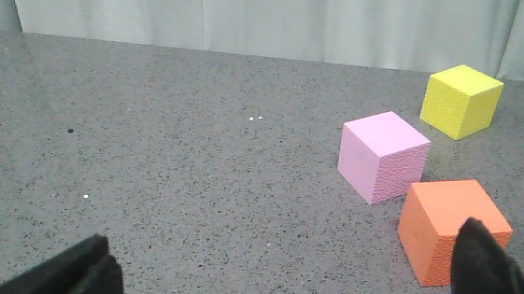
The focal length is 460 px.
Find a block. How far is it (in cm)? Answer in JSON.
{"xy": [383, 155], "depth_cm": 41.3}
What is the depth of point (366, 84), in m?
0.655
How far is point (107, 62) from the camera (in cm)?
66.4
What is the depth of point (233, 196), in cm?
44.9
